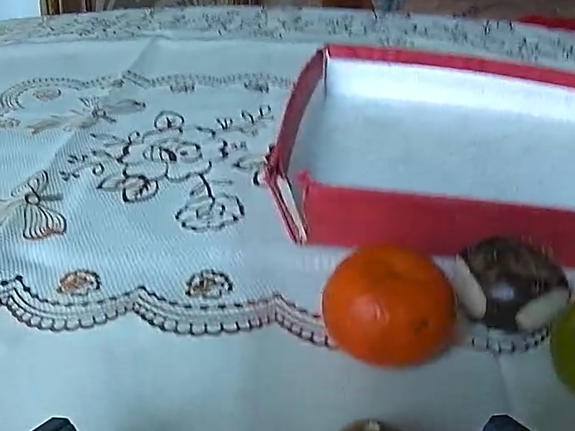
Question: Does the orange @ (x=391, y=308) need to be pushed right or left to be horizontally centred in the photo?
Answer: Left

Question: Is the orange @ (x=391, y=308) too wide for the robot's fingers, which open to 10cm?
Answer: Nope

